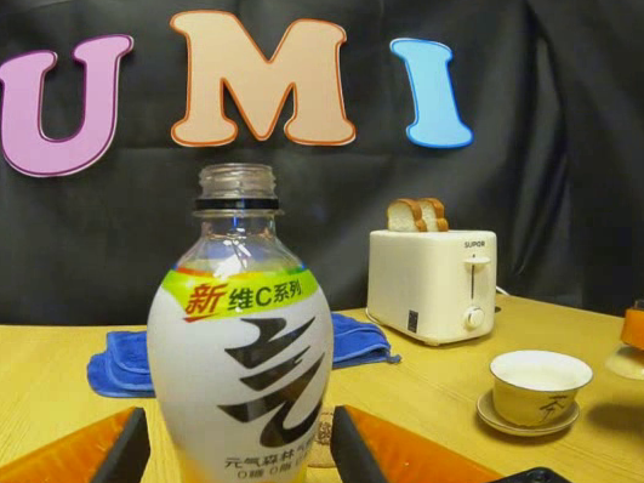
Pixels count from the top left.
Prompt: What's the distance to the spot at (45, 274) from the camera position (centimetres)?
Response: Approximately 61.1cm.

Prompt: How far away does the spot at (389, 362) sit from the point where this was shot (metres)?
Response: The camera is 0.471m from the spot at (389, 362).

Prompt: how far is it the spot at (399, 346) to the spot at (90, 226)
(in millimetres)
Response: Best guess: 595mm.

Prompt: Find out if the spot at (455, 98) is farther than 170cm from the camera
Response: No.

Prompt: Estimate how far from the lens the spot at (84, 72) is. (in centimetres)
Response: Its depth is about 60.6cm.

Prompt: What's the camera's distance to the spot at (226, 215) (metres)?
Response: The depth is 0.129m.

